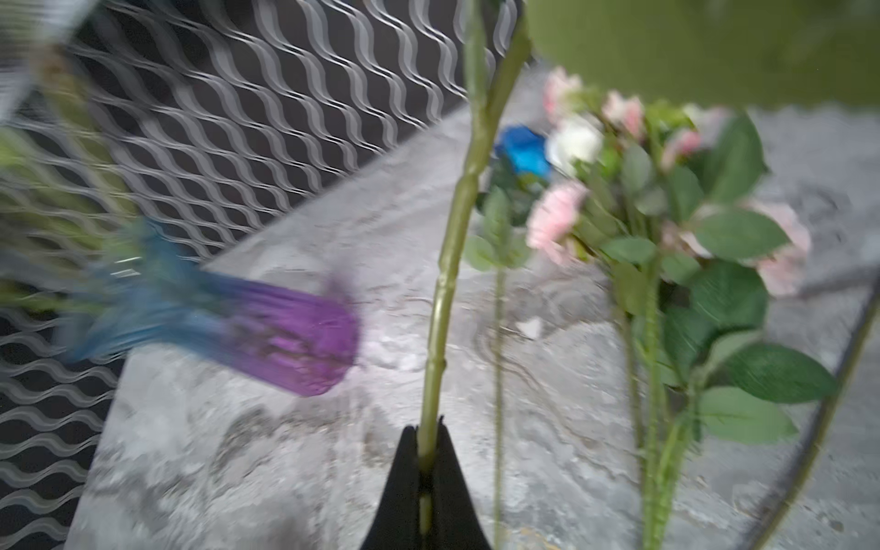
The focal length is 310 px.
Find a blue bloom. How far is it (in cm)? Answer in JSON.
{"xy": [520, 144], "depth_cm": 30.7}
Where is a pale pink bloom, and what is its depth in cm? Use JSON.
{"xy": [551, 222], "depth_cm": 27.4}
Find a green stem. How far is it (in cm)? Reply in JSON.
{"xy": [768, 525], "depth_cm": 17.5}
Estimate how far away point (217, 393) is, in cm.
47.2
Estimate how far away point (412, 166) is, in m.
0.450
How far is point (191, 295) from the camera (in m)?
0.238
